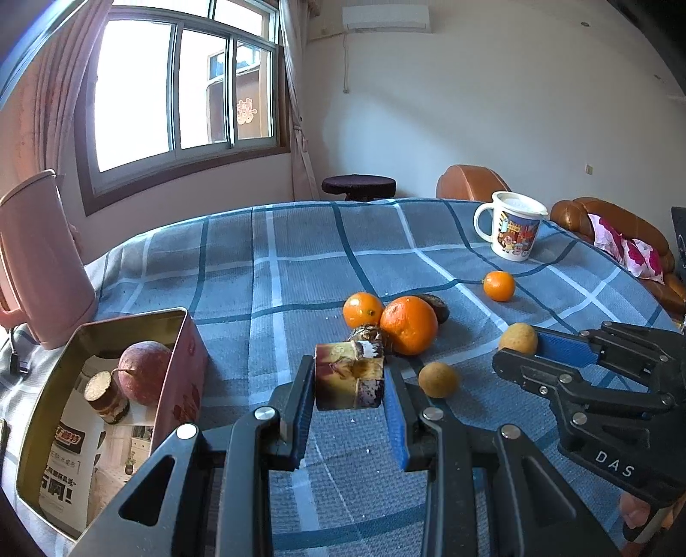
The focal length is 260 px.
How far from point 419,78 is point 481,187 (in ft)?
5.027

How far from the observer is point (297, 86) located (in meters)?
1.757

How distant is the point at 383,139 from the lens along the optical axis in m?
2.163

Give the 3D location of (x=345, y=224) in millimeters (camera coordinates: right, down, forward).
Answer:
(0, -108, 392)

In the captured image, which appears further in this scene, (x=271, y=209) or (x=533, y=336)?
(x=271, y=209)

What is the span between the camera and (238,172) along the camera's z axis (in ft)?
5.082

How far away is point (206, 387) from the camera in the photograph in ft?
0.592

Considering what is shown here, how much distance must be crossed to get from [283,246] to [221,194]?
140.6 cm

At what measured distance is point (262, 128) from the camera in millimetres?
1908

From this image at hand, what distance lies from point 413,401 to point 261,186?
2.088 m

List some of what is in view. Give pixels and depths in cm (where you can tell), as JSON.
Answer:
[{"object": "lone small orange", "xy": [498, 285], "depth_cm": 26.8}, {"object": "open tin box", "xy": [43, 428]}, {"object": "dark stool", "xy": [358, 186], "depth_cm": 195.8}, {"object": "reddish fruit", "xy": [143, 372], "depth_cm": 13.4}]

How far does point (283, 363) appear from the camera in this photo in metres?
0.202

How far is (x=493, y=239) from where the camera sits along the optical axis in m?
0.395

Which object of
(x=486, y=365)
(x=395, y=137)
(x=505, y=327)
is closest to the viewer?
(x=486, y=365)

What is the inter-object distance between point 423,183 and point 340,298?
2.413 metres

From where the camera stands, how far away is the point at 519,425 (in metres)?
0.143

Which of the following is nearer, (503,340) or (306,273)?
(503,340)

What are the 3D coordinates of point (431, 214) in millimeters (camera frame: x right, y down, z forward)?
(147, -139, 421)
